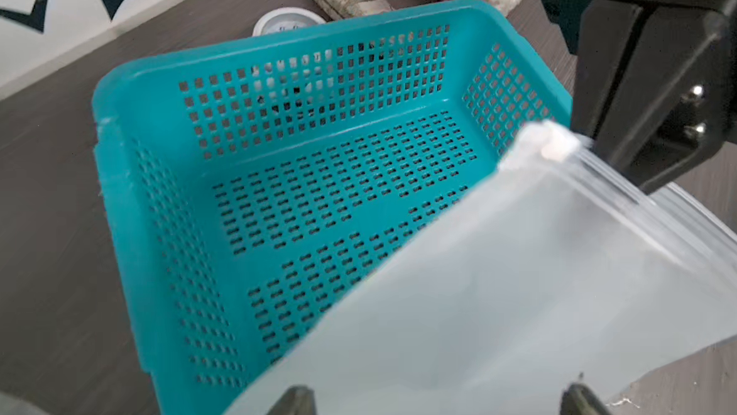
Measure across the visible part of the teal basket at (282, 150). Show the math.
True span ≈ 33.7 cm
Opposite edges: (123, 289), (445, 2)
Span in the image = sqrt((445 - 123)^2 + (289 - 2)^2) = 431 px
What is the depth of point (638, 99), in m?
0.136
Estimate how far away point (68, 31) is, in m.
0.420
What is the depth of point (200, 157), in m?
0.358
